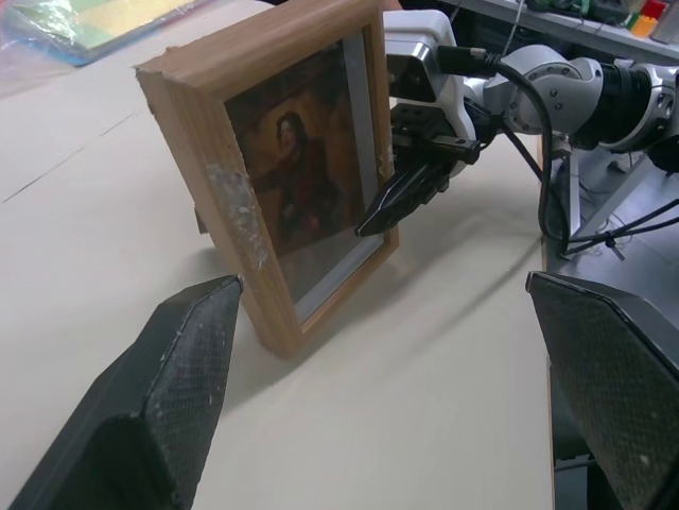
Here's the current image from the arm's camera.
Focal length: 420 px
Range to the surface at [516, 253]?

~13.2 inches

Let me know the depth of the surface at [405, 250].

~12.5 inches

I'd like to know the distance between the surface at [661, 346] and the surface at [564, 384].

~1.1 inches

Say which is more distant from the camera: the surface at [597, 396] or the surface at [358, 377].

the surface at [358, 377]

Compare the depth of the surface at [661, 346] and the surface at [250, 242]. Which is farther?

the surface at [250, 242]

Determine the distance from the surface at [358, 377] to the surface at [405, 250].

~4.3 inches

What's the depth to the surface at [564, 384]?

~3.4 inches

